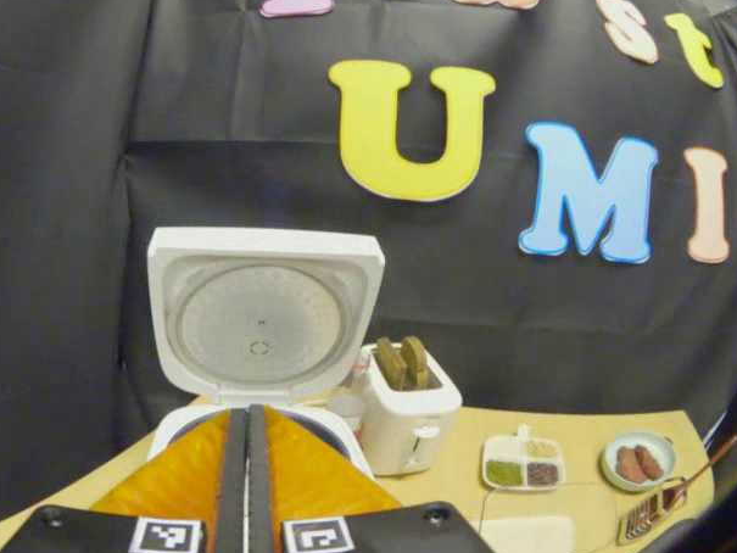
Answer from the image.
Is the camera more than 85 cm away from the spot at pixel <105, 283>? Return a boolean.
false
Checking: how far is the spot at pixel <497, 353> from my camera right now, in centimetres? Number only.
47.6
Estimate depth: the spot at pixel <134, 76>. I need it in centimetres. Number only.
38.7
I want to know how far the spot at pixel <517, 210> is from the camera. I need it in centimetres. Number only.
41.5
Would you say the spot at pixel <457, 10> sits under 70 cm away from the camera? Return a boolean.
true
